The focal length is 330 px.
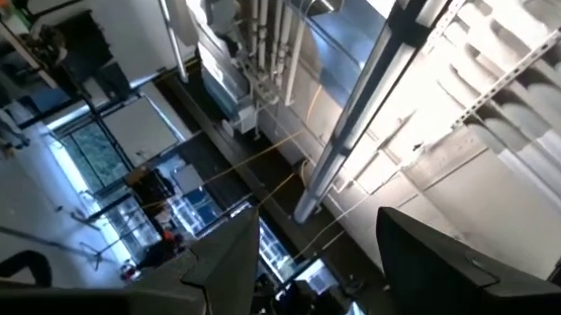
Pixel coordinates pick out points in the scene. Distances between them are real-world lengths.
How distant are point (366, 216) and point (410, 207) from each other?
814 millimetres

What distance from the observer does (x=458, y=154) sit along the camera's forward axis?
2.26m

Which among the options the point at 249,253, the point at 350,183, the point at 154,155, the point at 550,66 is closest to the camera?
the point at 249,253

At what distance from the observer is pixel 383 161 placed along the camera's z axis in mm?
2944

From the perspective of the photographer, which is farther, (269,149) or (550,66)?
(269,149)

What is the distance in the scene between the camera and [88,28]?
11.498 feet

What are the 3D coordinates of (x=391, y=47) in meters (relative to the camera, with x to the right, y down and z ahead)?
(0.522, -0.514, 1.533)

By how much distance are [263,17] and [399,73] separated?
1910mm

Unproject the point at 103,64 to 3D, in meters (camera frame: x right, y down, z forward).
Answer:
(-2.058, -1.088, 3.862)

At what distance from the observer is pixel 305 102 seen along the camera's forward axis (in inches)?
140.06

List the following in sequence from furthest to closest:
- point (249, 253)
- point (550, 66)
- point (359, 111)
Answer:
point (359, 111)
point (550, 66)
point (249, 253)

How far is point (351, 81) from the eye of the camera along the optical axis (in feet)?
8.24

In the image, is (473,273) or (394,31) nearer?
(473,273)

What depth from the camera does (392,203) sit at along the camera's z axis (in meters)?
3.16

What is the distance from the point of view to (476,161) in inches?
84.88

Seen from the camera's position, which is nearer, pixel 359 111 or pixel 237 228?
pixel 237 228

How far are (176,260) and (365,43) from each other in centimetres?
229.8

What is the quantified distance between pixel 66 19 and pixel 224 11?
1.57m

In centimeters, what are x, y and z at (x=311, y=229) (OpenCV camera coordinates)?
(41.8, 96.2, 432.6)

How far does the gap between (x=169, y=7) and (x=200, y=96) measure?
1.43 metres

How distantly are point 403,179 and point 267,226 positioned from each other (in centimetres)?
205.5

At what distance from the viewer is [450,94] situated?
1723mm

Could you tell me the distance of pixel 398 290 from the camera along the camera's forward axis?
0.284 feet
